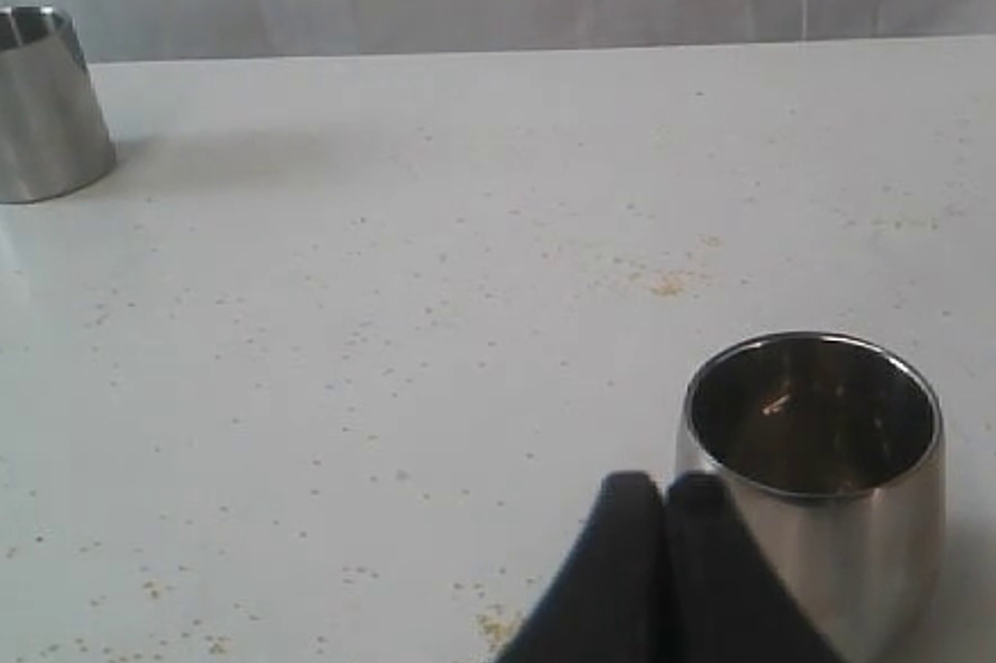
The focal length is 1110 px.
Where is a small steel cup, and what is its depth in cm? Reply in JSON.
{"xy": [820, 430], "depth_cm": 32.9}
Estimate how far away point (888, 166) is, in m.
0.565
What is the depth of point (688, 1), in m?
0.778
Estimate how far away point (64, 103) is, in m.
0.557
